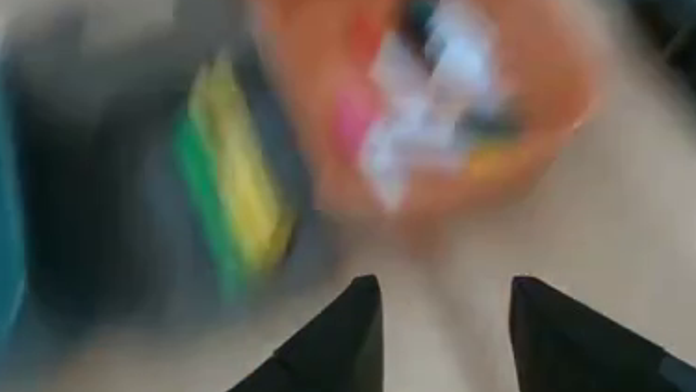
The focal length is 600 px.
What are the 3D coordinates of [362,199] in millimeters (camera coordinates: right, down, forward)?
(9, 2, 338)

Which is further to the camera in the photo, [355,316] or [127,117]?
[127,117]

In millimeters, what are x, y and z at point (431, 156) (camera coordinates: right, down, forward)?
(48, -22, 344)

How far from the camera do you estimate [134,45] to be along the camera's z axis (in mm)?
389

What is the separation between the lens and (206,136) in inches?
14.47

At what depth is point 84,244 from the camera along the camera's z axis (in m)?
0.34

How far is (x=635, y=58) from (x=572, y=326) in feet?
1.04

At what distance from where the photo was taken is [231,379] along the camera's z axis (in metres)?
0.33

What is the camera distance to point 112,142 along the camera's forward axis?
39.0 cm

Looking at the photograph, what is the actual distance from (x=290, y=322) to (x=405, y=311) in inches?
2.46

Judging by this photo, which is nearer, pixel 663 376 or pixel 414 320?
pixel 663 376

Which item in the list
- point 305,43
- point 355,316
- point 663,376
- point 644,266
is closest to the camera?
point 663,376

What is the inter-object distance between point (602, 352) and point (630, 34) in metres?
0.33

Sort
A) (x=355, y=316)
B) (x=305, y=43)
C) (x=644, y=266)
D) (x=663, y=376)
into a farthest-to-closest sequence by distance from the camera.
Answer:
(x=305, y=43) > (x=644, y=266) > (x=355, y=316) > (x=663, y=376)

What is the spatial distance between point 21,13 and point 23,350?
0.26m

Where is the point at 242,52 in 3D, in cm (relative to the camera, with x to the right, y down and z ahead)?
(-6.8, -9.3, 39.3)

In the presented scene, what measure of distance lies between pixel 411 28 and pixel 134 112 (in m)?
0.19

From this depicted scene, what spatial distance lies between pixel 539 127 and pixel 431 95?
0.07m

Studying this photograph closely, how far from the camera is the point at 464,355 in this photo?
1.004 ft

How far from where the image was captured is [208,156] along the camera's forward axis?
364 mm

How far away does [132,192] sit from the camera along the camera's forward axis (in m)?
0.38

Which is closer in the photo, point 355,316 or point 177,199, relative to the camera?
point 355,316

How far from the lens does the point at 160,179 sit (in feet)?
1.23
